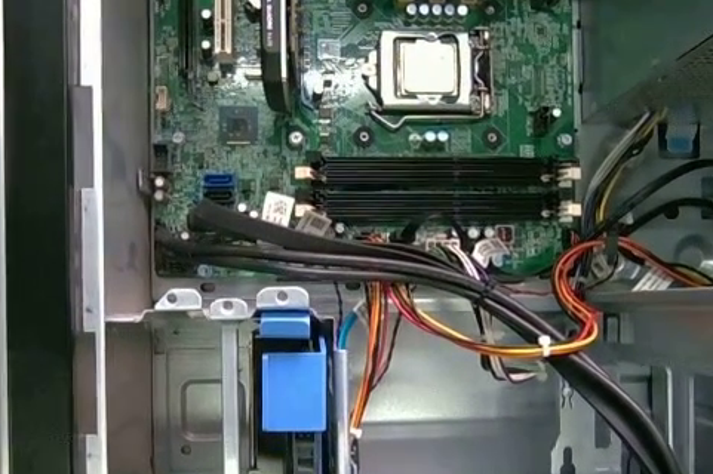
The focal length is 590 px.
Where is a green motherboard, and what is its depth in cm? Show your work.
Position in the image: (220, 135)
Edges: (151, 91), (574, 91)
Size in the image = 574 - 151 = 423 px
Real size ≈ 24.5 cm
Distance = focal length · real size / size in the image = 590 · 24.5 / 423 = 34.2 cm
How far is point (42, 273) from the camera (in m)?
0.172
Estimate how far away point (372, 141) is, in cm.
33.4
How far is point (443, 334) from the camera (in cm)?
27.1
